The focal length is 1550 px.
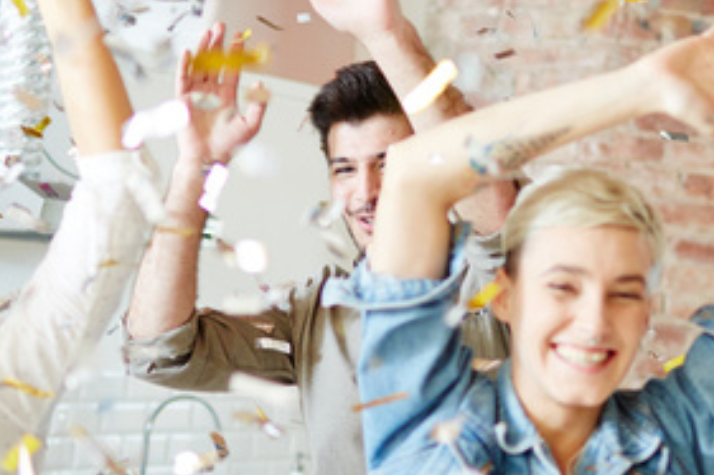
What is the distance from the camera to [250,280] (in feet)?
13.5

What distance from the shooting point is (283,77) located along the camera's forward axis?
422 cm

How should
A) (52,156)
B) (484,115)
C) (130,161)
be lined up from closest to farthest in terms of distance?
(484,115)
(130,161)
(52,156)

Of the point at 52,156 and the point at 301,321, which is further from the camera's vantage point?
the point at 52,156

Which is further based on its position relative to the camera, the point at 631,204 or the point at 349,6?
the point at 349,6

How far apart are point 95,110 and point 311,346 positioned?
41 cm

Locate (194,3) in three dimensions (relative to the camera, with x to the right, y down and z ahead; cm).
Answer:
(-41, -58, 386)

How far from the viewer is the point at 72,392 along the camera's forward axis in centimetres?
375

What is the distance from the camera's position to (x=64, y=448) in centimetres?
377

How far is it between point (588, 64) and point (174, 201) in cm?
228

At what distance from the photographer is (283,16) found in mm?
4209

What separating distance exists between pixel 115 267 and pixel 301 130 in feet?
8.02

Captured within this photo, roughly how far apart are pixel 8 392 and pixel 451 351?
0.57m

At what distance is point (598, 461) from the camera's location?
59.9 inches

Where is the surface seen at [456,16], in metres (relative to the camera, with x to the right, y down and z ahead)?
(0.28, -0.63, 4.35)

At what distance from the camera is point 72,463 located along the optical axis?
3.80 m

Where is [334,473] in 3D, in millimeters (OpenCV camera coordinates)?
(-26, 278, 1848)

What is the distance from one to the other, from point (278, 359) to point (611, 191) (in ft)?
1.98

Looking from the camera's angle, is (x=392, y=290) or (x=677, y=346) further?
(x=677, y=346)

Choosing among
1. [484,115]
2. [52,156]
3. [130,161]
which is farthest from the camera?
[52,156]

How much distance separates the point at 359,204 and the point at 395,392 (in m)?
0.53

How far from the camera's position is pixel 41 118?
11.1ft

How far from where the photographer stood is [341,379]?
189 centimetres
